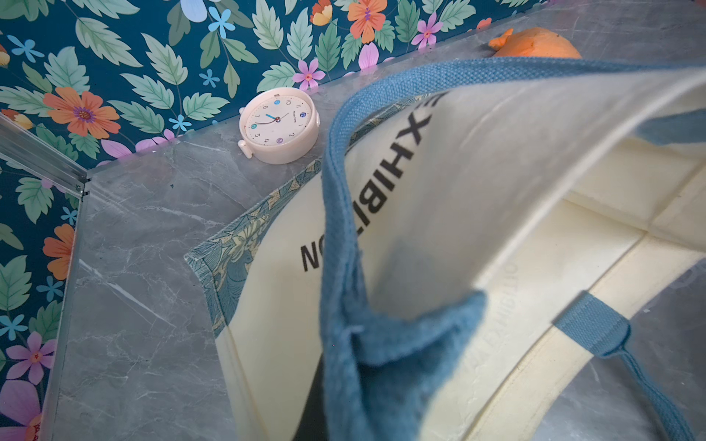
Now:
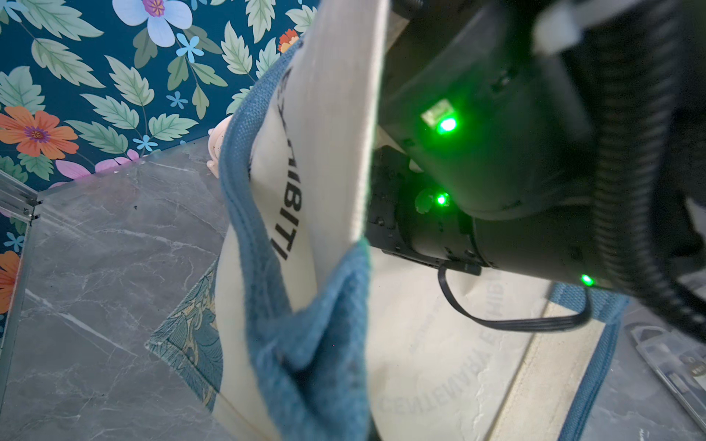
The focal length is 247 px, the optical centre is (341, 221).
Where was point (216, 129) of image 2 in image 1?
[246, 108]
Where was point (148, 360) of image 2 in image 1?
[185, 332]
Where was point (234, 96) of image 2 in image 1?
[265, 73]
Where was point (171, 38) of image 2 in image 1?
[204, 12]
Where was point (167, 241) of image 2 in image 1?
[202, 220]
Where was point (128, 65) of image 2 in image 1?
[163, 43]
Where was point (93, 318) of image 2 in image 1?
[136, 289]
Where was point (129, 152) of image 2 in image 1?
[165, 132]
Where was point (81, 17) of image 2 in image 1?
out of view
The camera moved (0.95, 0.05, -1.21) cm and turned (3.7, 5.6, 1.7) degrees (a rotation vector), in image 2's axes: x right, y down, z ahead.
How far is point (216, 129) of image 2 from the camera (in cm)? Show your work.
Same point in image 1: (246, 108)
Lens distortion: small
With the camera's turn undone = (246, 108) rotated by (-3.7, -5.6, -1.7) degrees = (217, 126)
Parallax in y = 126 - 129 = -3 px, too small to triangulate
Depth by eye ~ 40.5 cm
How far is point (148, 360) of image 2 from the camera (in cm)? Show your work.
Same point in image 1: (185, 332)
Lens distortion: small, but non-square pixels can throw off triangulation
Depth by eye ~ 29.2 cm
